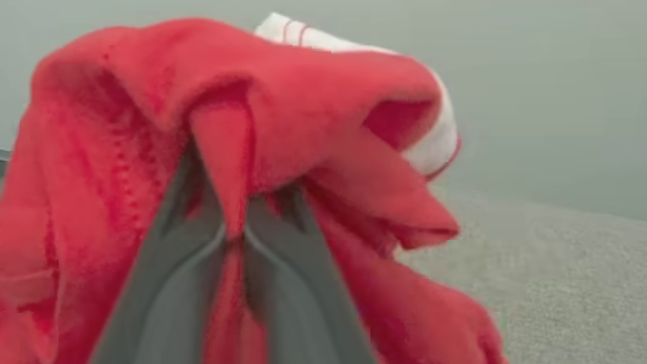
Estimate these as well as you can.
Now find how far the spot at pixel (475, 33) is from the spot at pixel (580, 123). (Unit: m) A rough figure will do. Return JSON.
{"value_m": 0.13}
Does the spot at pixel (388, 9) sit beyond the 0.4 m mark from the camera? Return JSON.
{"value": true}
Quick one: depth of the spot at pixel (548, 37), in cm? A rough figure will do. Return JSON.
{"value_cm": 54}
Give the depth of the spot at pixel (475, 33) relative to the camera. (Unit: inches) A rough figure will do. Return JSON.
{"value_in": 22}
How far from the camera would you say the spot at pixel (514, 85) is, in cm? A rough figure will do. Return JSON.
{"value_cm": 58}
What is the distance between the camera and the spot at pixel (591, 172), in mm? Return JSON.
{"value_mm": 623}
